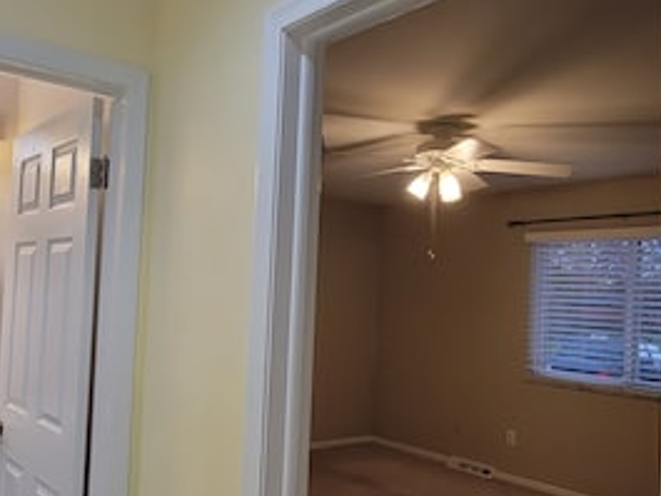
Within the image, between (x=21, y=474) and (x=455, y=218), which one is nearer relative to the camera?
(x=21, y=474)

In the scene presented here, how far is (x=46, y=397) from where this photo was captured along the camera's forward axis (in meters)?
2.04

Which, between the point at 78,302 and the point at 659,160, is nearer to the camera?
the point at 78,302

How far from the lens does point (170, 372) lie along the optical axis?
1.73m

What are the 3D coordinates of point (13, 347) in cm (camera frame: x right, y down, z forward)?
(-117, 37, 230)

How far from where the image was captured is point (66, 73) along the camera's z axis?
68.0 inches

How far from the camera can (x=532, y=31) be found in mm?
2380

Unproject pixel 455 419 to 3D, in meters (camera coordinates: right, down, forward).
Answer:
(1.10, 1.58, 6.21)

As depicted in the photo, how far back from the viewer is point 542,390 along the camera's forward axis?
5642mm

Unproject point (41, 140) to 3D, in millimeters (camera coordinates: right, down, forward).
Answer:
(-1054, -389, 2273)

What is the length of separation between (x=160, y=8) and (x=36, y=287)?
1030 mm

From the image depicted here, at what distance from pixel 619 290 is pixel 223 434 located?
449 centimetres

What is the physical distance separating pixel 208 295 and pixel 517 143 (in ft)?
9.37

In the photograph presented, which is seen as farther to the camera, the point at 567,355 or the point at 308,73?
the point at 567,355

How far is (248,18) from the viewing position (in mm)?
1576

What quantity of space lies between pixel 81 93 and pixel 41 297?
0.70m

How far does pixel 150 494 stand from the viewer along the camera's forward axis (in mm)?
1764

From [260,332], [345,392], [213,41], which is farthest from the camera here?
[345,392]

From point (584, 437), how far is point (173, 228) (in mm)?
4515

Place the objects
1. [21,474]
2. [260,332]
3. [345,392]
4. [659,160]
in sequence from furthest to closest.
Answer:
[345,392]
[659,160]
[21,474]
[260,332]

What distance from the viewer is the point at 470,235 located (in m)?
6.23

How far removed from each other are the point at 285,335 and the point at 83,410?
0.83 meters

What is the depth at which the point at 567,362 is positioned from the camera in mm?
5559
